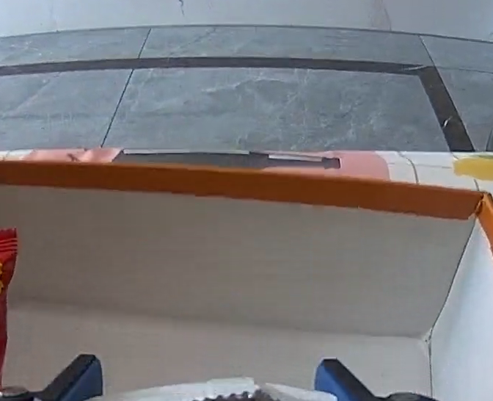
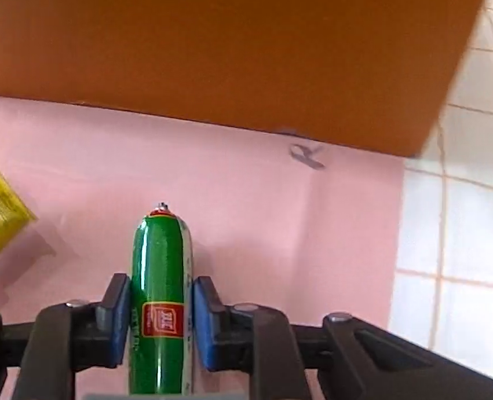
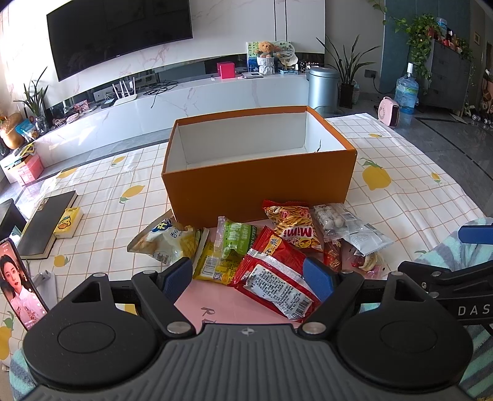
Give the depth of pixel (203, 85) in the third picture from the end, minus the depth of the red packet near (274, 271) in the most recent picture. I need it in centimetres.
102.3 centimetres.

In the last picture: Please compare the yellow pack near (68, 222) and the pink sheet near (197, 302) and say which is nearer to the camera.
The pink sheet.

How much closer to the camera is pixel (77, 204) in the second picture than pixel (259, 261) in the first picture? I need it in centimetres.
6.6 centimetres.

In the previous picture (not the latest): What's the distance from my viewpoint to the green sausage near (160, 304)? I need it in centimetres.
12.4 centimetres.

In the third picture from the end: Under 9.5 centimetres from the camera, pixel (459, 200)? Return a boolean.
False

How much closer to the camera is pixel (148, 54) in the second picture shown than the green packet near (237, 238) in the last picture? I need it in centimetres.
11.1 centimetres.

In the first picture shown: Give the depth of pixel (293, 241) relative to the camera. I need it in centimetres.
24.8 centimetres.

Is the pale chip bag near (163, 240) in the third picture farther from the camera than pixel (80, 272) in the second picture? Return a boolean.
True

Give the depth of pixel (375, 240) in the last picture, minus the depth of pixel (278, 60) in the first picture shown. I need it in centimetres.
-108.7 centimetres.

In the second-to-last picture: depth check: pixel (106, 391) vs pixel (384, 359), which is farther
Pixel (106, 391).

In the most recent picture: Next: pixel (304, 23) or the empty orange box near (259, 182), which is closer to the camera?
The empty orange box near (259, 182).

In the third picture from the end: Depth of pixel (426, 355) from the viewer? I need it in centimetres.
28.2 centimetres.

